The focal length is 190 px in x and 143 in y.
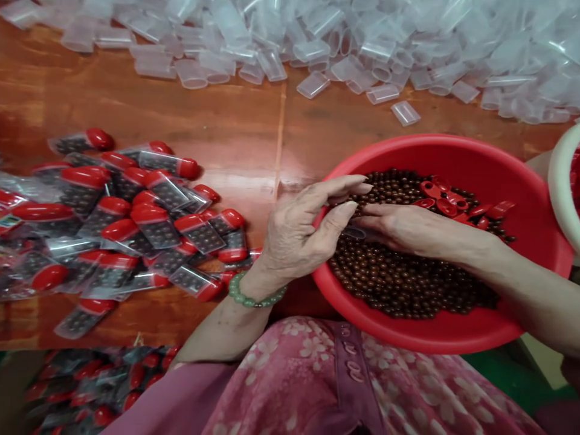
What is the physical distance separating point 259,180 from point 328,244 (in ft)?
0.733

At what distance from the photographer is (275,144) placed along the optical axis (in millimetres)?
336

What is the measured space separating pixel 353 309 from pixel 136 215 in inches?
11.35

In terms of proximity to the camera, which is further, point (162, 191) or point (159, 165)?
point (159, 165)

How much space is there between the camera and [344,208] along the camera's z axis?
153 mm

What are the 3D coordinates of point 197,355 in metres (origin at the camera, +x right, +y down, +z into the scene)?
(-0.098, 0.197, 0.221)

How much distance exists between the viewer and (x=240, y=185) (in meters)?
0.327

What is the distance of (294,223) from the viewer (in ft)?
0.464

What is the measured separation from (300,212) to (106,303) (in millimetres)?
337

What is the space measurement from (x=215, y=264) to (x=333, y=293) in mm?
197

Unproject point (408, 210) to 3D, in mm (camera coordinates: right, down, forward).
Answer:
(129, -10, 197)

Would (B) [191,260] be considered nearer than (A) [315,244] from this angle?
No

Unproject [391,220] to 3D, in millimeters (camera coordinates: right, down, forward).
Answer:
(108, 4, 195)

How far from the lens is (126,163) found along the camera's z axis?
0.982ft

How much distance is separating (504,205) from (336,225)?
280 millimetres

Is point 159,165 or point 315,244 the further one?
point 159,165

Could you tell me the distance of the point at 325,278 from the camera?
0.640ft

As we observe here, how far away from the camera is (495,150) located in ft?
0.700

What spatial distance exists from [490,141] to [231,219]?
51.8 centimetres

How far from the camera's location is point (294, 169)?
1.083 ft

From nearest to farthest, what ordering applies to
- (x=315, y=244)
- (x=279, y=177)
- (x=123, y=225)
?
(x=315, y=244) → (x=123, y=225) → (x=279, y=177)

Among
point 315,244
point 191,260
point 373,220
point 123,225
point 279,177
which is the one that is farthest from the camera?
point 279,177

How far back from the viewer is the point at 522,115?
337 mm
